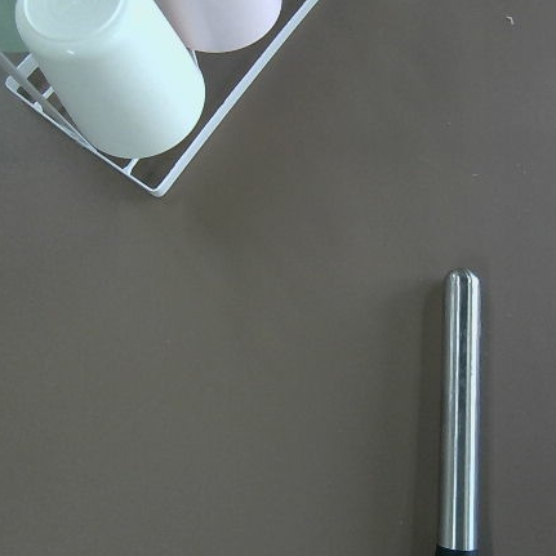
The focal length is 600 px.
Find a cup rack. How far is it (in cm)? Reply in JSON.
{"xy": [218, 118], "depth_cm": 42.2}
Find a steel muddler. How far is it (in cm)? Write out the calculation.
Pixel: (462, 413)
Edge pixels: (441, 417), (479, 418)
Size in the image = √((479 − 441)² + (418 − 417)²) = 38 px
Real size ≈ 2.4 cm
Depth = focal length × real size ÷ size in the image = 600 × 2.4 ÷ 38 = 37.9 cm
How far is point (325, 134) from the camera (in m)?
0.427
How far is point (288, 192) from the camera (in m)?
0.418
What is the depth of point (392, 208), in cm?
41.9
